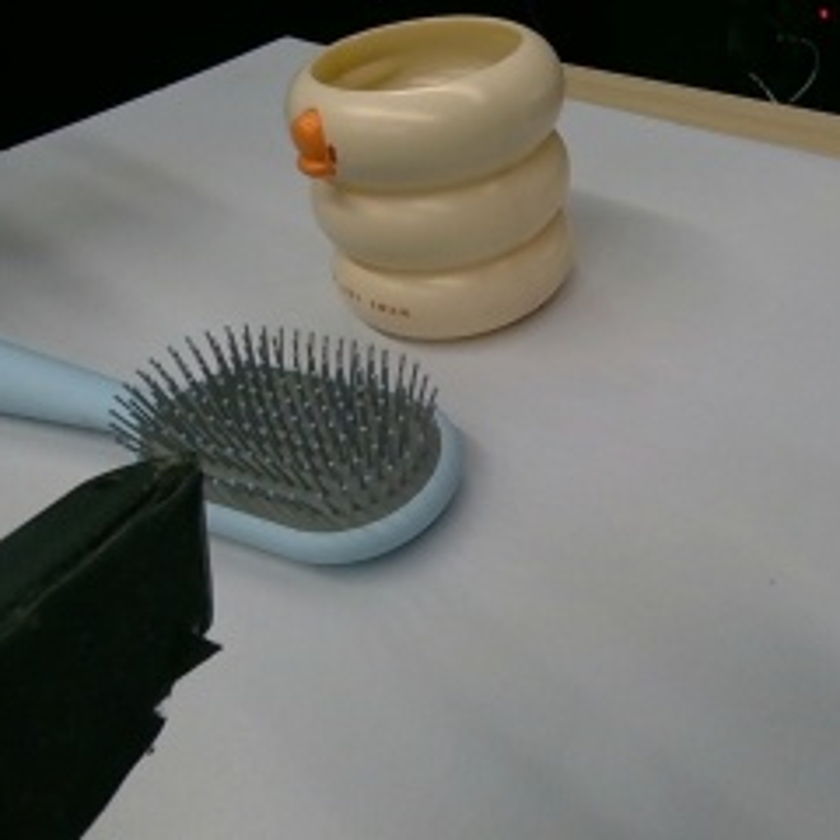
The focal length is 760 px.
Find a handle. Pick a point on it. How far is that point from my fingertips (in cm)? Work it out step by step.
Where the fingertips would meet: pixel (563, 464), depth ≈ 11.2 cm
Handle: pixel (1, 376), depth ≈ 29.0 cm
Ahead = object depth - fingertip depth = 29.0 - 11.2 = 17.8 cm
Right of the fingertips ≈ -20.1 cm
Down from the fingertips ≈ -2.3 cm
Straight-line distance = √(ahead² + right² + down²) = √(17.8² + (-20.1)² + (-2.3)²) = 26.9 cm
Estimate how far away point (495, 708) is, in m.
0.20
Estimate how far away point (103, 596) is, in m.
0.07
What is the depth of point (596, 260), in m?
0.34
